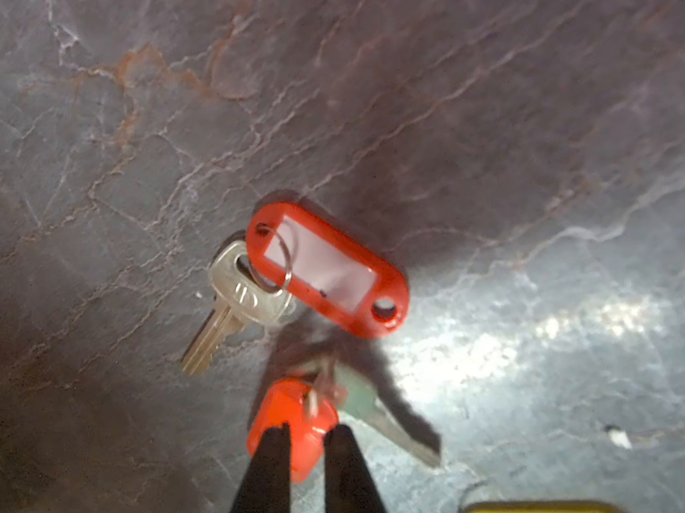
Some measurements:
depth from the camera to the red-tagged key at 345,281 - 12.1 cm
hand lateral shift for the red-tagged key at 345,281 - Right by 1.1 cm
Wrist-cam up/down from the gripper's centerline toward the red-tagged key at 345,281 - Up
